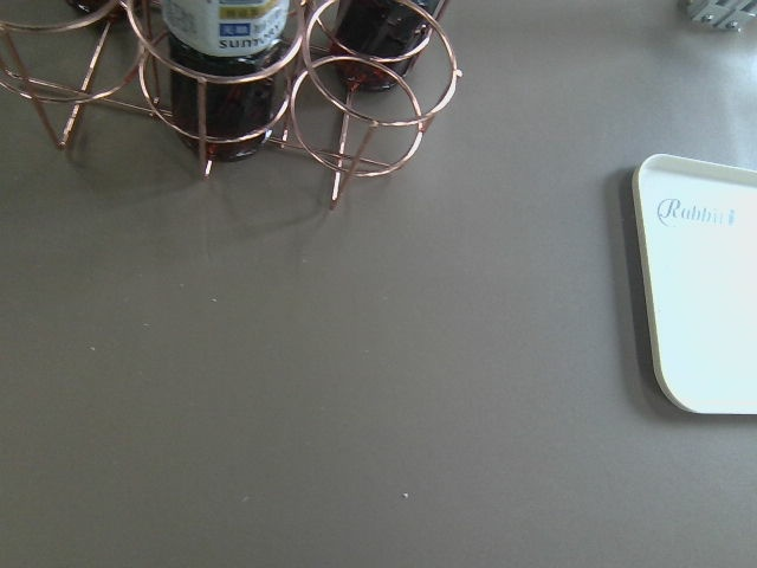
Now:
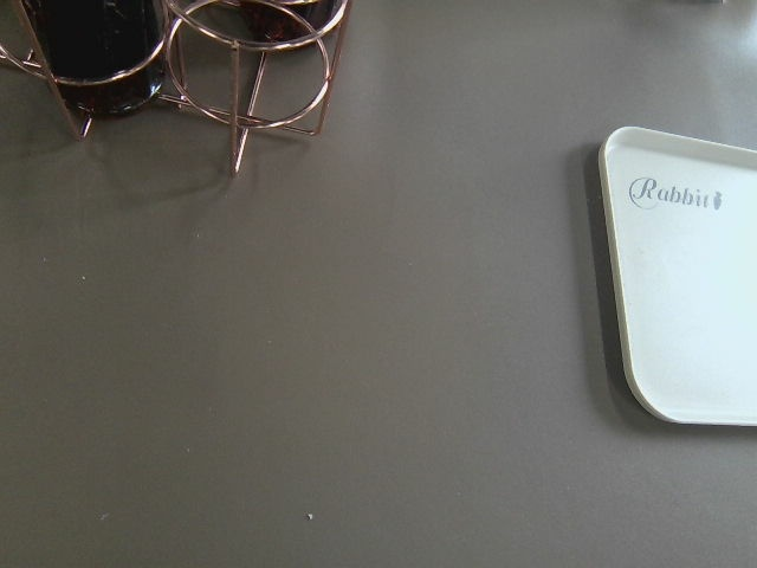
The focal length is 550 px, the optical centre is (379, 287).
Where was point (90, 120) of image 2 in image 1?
[210, 161]
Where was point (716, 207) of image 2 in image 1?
[729, 223]
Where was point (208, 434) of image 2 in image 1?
[325, 429]
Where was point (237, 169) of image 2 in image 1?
[334, 203]
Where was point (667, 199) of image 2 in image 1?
[689, 217]
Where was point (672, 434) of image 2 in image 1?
[692, 422]
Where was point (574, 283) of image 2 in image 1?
[612, 294]
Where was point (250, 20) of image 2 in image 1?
[336, 66]
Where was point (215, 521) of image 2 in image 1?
[335, 499]
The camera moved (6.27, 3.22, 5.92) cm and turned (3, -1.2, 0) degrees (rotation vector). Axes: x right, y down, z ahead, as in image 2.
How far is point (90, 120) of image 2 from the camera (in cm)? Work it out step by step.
Match in image 1: (210, 161)
Lens distortion: small
Without the rotation = (210, 161) rotated by (-3, 1.2, 0) degrees = (224, 192)
Parallax in x = 224 - 90 = 134 px
Pixels from centre = 224 - 379 = -155 px
Depth = (focal length * move right - pixels from centre * move ahead) / parallax = (550 * 6.27 - (-155) * 5.92) / 134 = (3448.5 - (-917.6)) / 134 = 4366.1 / 134 = 32.6 cm
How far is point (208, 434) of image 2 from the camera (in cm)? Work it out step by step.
Match in image 1: (325, 429)
Lens distortion: small
Without the rotation = (325, 429) rotated by (-3, 1.2, 0) degrees = (336, 460)
Parallax in x = 336 - 208 = 128 px
Pixels from centre = 336 - 379 = -43 px
Depth = (focal length * move right - pixels from centre * move ahead) / parallax = (550 * 6.27 - (-43) * 5.92) / 128 = (3448.5 - (-254.56)) / 128 = 3703.06 / 128 = 28.9 cm
